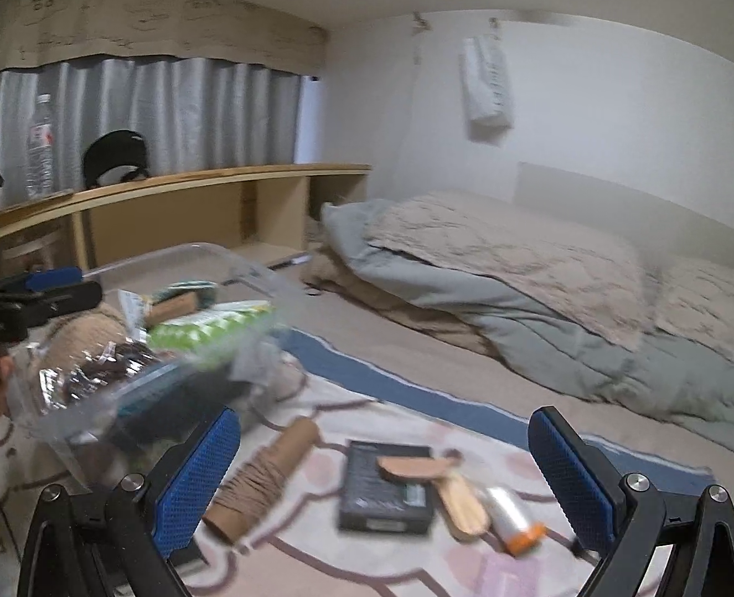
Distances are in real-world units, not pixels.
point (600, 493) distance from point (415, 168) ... 1225 millimeters
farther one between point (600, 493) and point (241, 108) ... point (241, 108)
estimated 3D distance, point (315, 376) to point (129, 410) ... 333 millimeters
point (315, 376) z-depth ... 548 millimeters
